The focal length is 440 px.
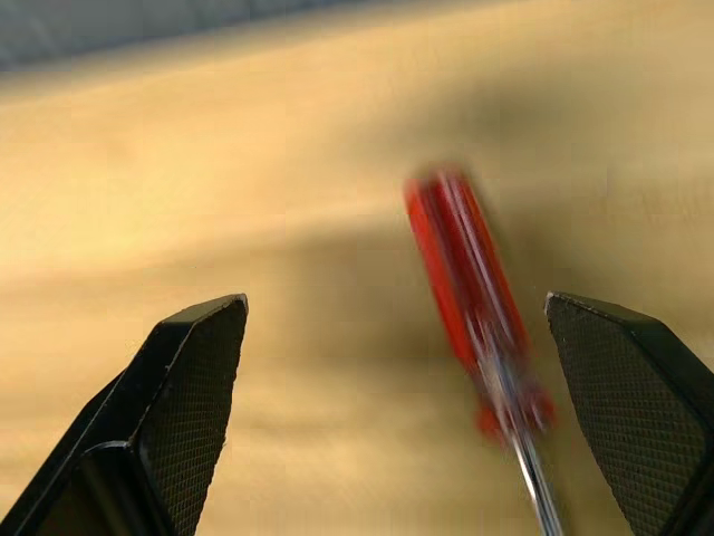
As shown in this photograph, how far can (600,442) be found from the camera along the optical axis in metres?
0.08

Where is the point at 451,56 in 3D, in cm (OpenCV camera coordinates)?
(4.3, -9.7, 19.7)

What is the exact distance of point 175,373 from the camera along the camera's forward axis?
66 millimetres

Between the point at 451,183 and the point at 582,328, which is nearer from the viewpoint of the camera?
the point at 582,328

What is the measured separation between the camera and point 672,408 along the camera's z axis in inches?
2.43

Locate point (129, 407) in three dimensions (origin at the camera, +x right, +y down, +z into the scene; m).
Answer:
(-0.032, 0.019, 0.061)

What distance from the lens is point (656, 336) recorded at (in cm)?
7.1

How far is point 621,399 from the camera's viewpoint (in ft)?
0.24

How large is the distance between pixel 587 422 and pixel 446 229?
73 mm

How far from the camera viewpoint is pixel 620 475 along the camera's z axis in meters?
0.07

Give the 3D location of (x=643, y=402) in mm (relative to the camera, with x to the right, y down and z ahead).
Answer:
(45, 21, 68)

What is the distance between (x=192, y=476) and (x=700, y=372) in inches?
3.15

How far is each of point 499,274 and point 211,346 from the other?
9.3 centimetres

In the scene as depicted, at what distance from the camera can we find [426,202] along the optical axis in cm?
14.7

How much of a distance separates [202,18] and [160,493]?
24.6cm

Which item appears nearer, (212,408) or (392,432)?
(212,408)

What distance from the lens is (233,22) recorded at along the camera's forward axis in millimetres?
231

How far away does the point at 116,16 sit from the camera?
0.758ft

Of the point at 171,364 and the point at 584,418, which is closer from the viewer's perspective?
the point at 171,364

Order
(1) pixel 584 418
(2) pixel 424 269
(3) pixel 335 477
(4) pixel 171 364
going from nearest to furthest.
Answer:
1. (4) pixel 171 364
2. (1) pixel 584 418
3. (3) pixel 335 477
4. (2) pixel 424 269

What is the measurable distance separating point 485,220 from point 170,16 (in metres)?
0.20

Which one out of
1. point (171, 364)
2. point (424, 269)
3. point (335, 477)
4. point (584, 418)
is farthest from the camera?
point (424, 269)

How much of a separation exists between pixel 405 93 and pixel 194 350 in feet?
0.52
